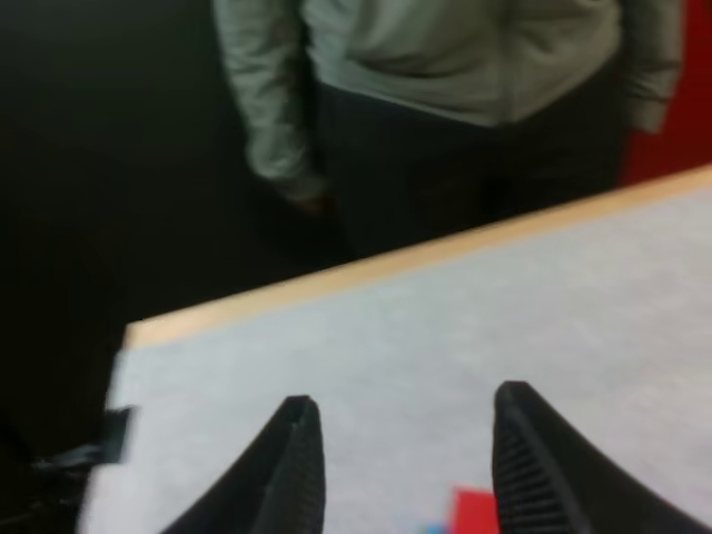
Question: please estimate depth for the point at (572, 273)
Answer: Around 26 inches

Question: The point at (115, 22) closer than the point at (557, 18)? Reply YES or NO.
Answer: NO

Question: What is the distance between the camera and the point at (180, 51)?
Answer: Around 34 inches

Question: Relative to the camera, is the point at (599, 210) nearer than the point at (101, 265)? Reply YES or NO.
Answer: YES

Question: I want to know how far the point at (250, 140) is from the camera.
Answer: Around 36 inches

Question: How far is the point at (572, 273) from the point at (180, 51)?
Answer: Around 22 inches

